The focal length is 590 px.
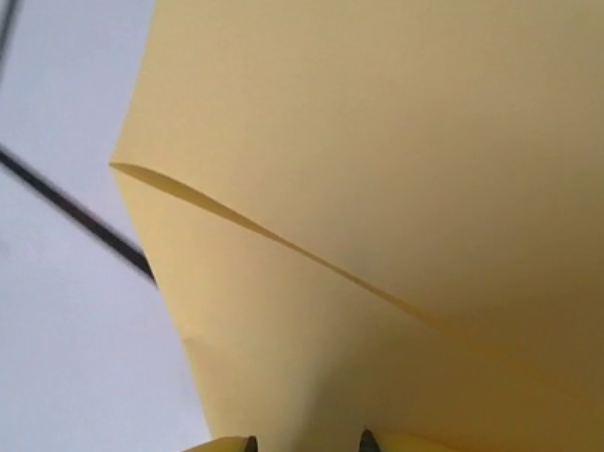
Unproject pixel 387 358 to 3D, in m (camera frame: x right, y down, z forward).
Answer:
(0.013, 0.020, 0.090)

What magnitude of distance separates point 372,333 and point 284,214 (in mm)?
24

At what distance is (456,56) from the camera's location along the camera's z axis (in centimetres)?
8.4

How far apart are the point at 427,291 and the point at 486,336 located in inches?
0.41

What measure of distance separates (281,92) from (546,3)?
41 mm

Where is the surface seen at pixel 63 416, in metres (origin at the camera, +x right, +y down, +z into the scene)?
(-0.052, 0.042, 0.127)

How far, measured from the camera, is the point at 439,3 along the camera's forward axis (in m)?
0.09

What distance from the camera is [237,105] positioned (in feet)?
0.34

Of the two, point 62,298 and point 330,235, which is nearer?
point 330,235

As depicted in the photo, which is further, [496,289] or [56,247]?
[56,247]

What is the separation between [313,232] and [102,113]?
5.3 centimetres

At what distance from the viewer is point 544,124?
0.08m

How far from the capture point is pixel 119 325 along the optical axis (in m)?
0.12

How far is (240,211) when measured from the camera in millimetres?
103

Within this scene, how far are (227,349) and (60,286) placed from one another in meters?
0.04

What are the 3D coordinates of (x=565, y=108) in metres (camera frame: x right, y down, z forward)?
(0.035, -0.015, 0.078)

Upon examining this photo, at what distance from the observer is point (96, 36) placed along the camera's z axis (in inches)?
4.68

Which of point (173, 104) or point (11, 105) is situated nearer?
point (173, 104)

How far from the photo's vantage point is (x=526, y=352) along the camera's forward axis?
8.0cm

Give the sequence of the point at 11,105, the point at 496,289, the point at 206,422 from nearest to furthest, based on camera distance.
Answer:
the point at 496,289, the point at 206,422, the point at 11,105

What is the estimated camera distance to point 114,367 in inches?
4.69

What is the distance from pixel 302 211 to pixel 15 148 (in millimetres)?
74

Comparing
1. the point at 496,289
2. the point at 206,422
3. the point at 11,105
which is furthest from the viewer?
the point at 11,105
